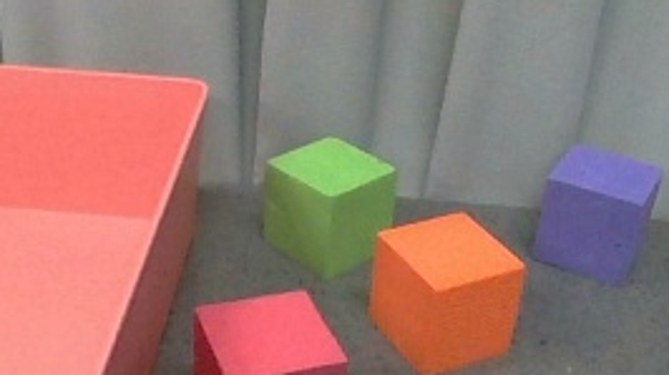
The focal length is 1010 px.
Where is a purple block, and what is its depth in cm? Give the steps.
Location: (597, 192)
Endpoints: (578, 270), (613, 151)
Size in the image = √((613 - 578)² + (270 - 151)²) = 124 px
True size ≈ 8.0 cm
Distance = focal length × true size / size in the image = 1010 × 8.0 / 124 = 65.2 cm
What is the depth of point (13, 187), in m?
0.668
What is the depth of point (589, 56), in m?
0.649
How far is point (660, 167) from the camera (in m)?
0.703
